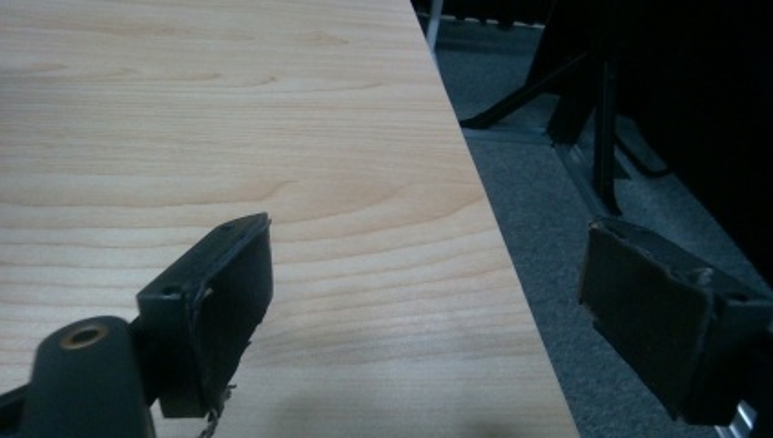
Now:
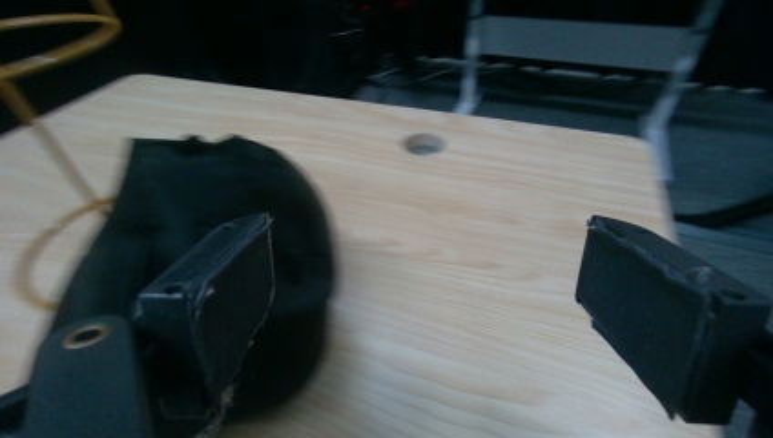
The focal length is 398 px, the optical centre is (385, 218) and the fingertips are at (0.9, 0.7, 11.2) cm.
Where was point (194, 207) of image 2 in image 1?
out of view
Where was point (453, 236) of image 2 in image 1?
[157, 55]
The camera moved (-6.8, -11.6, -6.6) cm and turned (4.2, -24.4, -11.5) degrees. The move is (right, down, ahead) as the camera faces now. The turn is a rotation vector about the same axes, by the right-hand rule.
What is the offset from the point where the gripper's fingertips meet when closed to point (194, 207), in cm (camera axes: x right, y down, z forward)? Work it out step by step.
Same point in image 1: out of view, so can't triangulate
Estimated depth ≈ 19.0 cm
Right of the camera = (x - centre x) × depth / focal length = (194 - 385) × 19.0 / 398 = -9.1 cm
Down from the camera = (y - centre y) × depth / focal length = (207 - 218) × 19.0 / 398 = -0.5 cm
From the fingertips = (right, down, depth) - fingertips = (-9.1, -0.5, 19.0) - (0.9, 0.7, 11.2) = (-10.0, -1.2, 7.8) cm
Between the fingers? no
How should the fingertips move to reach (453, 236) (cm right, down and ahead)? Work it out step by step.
Same point in image 1: (157, 55)
Lens distortion: small
With the camera's turn undone = (157, 55) rotated by (-4.2, 24.4, 11.5) degrees = (377, 84)
Disparity in y = 84 - 236 = -152 px
Pixels from centre = 84 - 218 = -134 px
Depth = (focal length × move down - pixels from centre × move ahead) / disparity = (398 × (-11.6) - (-134) × (-6.6)) / (-152) = (-4616.8 - 884.4) / (-152) = -5501.2 / (-152) = 36.2 cm
Right of the camera = (x - centre x) × depth / focal length = (453 - 385) × 36.2 / 398 = 6.2 cm
Down from the camera = (y - centre y) × depth / focal length = (236 - 218) × 36.2 / 398 = 1.6 cm
From the fingertips = (right, down, depth) - fingertips = (6.2, 1.6, 36.2) - (0.9, 0.7, 11.2) = (5.3, 0.9, 25.0) cm
Between the fingers? no
